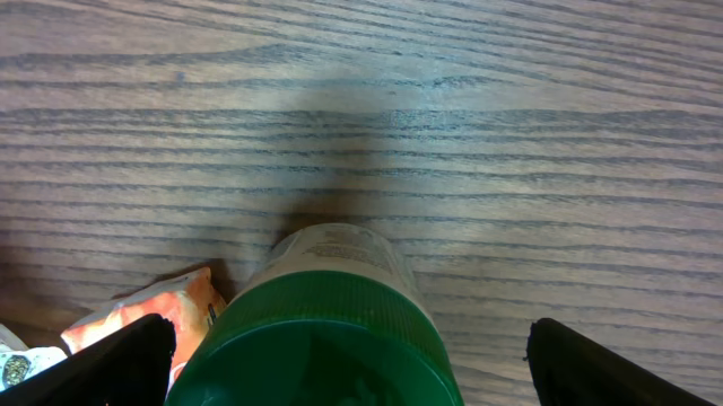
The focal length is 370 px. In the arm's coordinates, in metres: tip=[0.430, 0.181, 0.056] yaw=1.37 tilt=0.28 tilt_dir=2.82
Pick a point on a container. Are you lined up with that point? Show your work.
Container: pixel (322, 338)
Going straight down, the gripper lands at: (357, 335)
Error right in the image ≈ -0.007 m
Error up in the image ≈ 0.013 m
Image right, in the arm's axes = (cos(yaw), sin(yaw)) = (cos(1.37), sin(1.37)) = (0.199, 0.980)
Image up, in the arm's axes = (-sin(yaw), cos(yaw)) = (-0.980, 0.199)
Move = error right × image right + error up × image up = -0.007 × (0.199, 0.980) + 0.013 × (-0.980, 0.199) = (-0.014, -0.004) m
Target = tip + move = (0.430, 0.181) + (-0.014, -0.004) = (0.416, 0.177) m
Length of the move = √((-0.014)² + (-0.004)²) = 0.015 m
Lined up (within 0.02 m)? 0.015 < 0.02, so yes
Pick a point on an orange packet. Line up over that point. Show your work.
Orange packet: pixel (182, 298)
Going straight down, the gripper lands at: (357, 335)
Error right in the image ≈ -0.060 m
Error up in the image ≈ -0.004 m
Image right, in the arm's axes = (cos(yaw), sin(yaw)) = (cos(1.37), sin(1.37)) = (0.199, 0.980)
Image up, in the arm's axes = (-sin(yaw), cos(yaw)) = (-0.980, 0.199)
Move = error right × image right + error up × image up = -0.060 × (0.199, 0.980) + (-0.004) × (-0.980, 0.199) = (-0.008, -0.060) m
Target = tip + move = (0.430, 0.181) + (-0.008, -0.060) = (0.422, 0.121) m
Length of the move = √((-0.008)² + (-0.060)²) = 0.061 m
Lined up already (within 0.02 m)? 0.061 ≥ 0.02, so no
